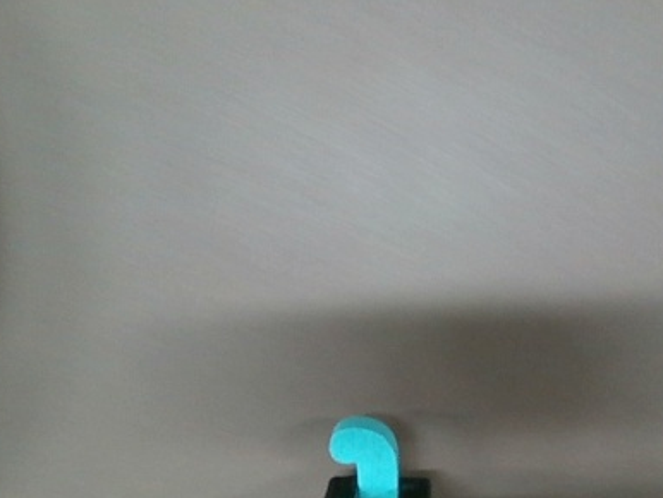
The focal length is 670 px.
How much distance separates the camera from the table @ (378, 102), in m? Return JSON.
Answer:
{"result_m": 0.16}
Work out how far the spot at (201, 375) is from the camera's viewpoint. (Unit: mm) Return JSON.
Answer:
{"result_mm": 172}
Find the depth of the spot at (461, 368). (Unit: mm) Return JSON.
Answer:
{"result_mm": 159}
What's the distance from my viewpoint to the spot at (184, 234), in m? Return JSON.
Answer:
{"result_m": 0.17}
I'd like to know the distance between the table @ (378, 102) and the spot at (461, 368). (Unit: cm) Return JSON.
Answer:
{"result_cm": 7}
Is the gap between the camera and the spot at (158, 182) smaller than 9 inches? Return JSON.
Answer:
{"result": true}
